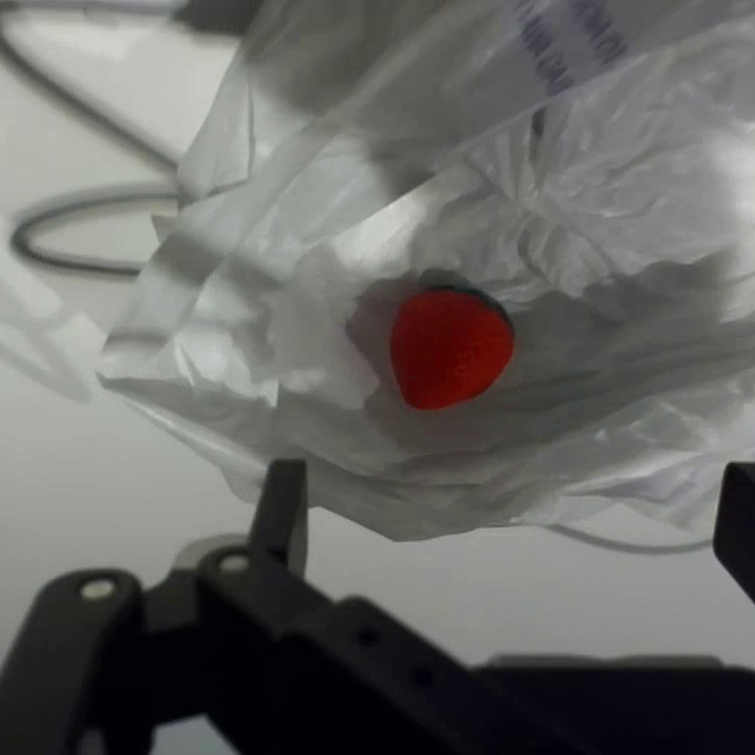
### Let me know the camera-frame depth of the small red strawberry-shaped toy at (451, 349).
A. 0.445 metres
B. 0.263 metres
B

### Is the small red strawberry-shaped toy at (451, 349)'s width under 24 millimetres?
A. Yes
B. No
B

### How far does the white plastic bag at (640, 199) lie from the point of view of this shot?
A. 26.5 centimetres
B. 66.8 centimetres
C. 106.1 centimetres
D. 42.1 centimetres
A

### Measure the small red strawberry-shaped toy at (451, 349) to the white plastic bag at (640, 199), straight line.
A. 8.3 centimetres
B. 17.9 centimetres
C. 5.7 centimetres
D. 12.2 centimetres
A

